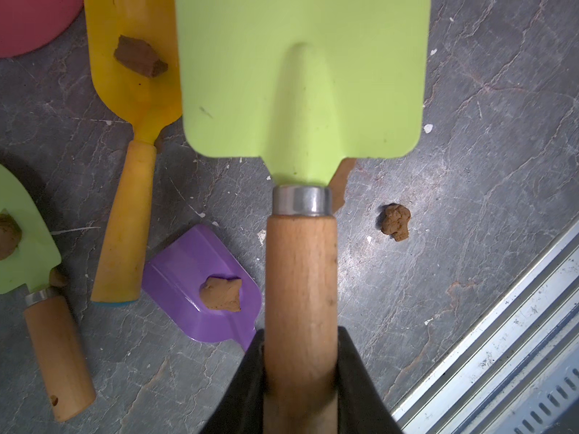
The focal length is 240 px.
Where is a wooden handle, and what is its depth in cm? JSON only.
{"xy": [300, 350], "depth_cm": 6.2}
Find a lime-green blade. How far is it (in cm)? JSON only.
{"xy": [303, 76], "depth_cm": 6.8}
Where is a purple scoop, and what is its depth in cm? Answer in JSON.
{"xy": [197, 258], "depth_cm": 18.9}
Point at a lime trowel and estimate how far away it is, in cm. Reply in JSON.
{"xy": [18, 272], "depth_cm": 18.5}
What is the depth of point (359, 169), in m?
0.20
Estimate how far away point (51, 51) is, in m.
0.18
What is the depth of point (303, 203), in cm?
6.8
